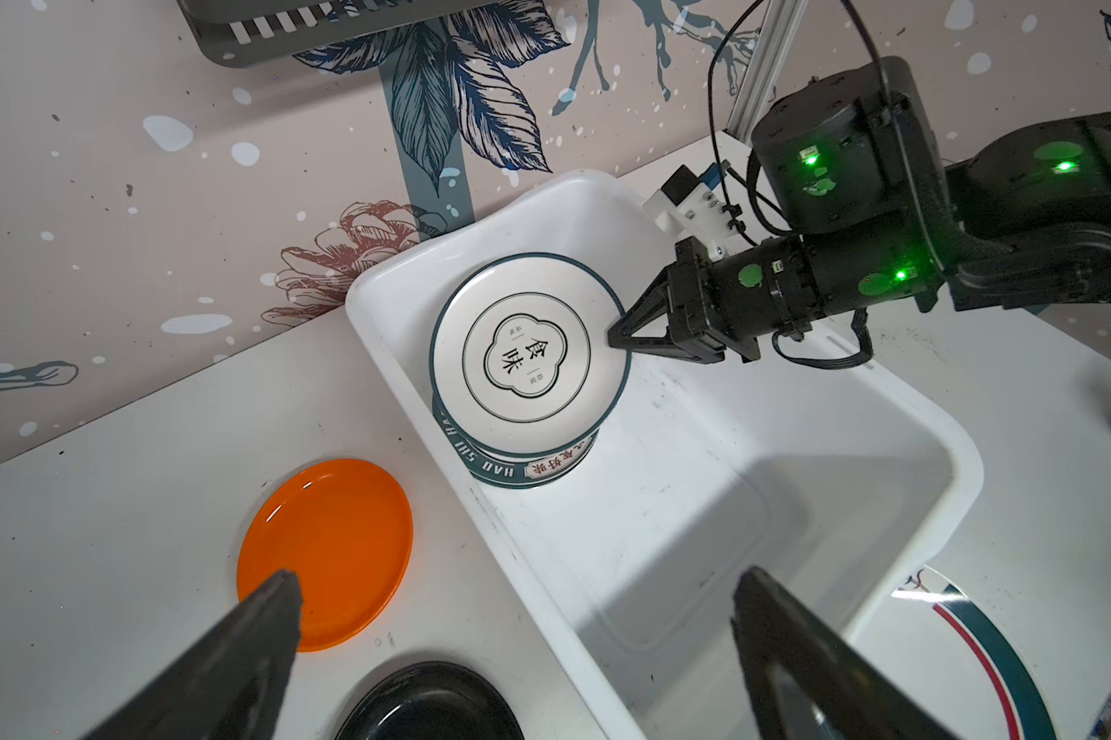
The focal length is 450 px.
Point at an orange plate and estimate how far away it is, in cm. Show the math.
Position in the image: (330, 528)
Endpoints: (271, 497), (388, 601)
Size in pixels = sqrt((388 - 271)^2 + (601 - 497)^2) = 157 px
Physical size ≈ 14.6 cm
Depth = focal length * physical size / size in pixels = 450 * 14.6 / 157 = 41.8 cm
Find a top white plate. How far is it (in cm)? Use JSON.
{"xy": [529, 373], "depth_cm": 42.7}
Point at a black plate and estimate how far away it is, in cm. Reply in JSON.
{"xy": [432, 702], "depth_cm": 34.0}
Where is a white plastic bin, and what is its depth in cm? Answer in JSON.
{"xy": [808, 473], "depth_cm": 42.2}
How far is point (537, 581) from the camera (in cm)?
26.8
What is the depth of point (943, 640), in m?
0.36
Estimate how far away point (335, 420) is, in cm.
49.3
